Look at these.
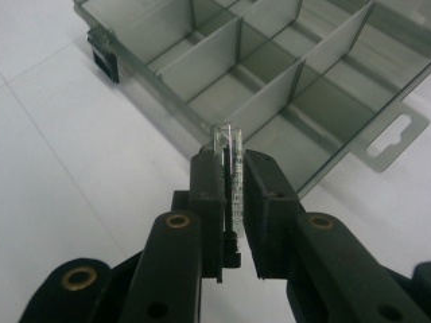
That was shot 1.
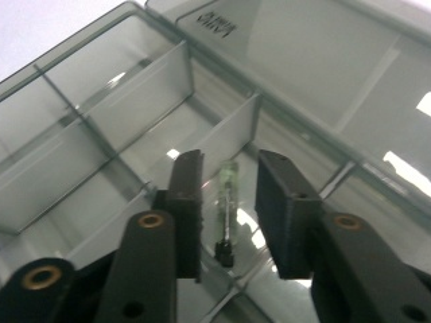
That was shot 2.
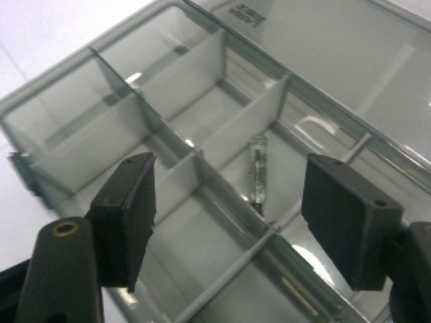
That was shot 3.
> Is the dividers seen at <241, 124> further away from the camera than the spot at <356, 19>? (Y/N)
N
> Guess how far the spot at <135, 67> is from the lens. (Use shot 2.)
19.5cm
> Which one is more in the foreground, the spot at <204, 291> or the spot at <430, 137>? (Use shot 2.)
The spot at <204, 291>
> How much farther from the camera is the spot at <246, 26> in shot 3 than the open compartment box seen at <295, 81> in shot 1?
4.8cm
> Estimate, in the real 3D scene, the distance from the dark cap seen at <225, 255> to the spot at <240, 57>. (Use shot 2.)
12.6cm
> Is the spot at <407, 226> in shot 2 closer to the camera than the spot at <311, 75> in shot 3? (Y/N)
Y
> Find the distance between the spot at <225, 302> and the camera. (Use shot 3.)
14.4cm
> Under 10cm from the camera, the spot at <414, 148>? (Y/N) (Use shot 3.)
N
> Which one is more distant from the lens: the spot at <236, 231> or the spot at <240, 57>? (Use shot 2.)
The spot at <240, 57>
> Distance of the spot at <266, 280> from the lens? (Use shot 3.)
14.7cm
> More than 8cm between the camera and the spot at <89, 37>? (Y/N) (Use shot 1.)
Y
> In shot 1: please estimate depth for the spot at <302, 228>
6.7cm
